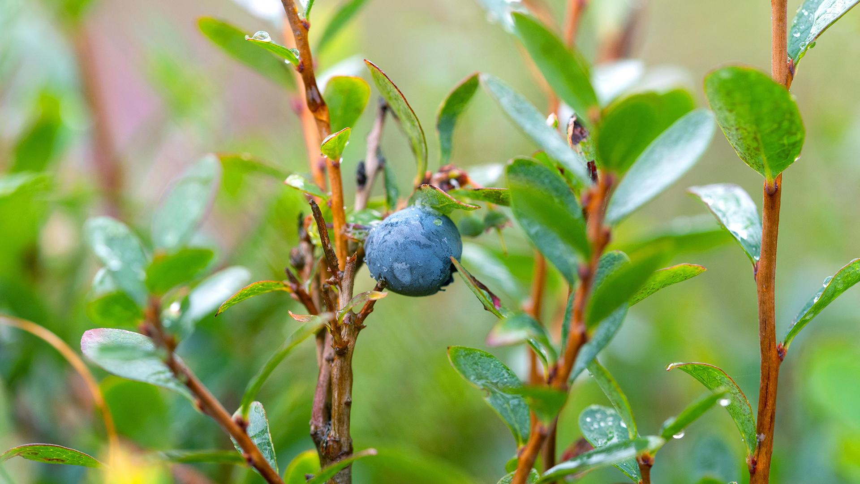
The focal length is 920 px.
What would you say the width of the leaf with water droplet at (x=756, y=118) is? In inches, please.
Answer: 0.3in
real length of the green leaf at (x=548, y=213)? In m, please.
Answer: 0.011m
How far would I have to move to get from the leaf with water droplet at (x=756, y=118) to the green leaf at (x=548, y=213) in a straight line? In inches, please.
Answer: 0.9in
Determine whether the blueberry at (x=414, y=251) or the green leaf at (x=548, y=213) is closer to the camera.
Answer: the green leaf
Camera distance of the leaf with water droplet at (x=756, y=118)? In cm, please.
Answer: 8.1cm
